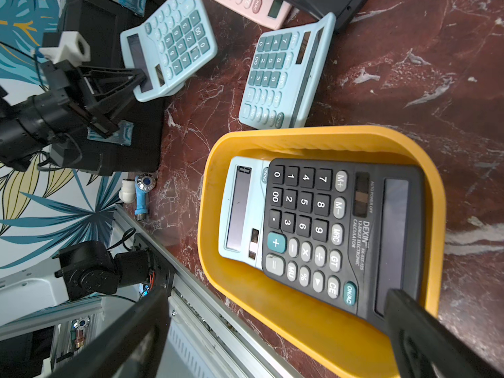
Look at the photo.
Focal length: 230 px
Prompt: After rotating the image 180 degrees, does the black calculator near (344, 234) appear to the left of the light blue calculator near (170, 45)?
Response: Yes

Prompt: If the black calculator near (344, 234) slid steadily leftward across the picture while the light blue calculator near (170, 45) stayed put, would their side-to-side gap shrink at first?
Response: Yes

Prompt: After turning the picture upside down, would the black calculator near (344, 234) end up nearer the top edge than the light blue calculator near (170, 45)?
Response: Yes

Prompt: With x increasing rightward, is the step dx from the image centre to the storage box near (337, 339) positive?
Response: Yes

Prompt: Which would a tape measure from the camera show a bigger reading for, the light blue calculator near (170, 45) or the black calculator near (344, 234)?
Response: The light blue calculator

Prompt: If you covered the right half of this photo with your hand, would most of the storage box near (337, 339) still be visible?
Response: No

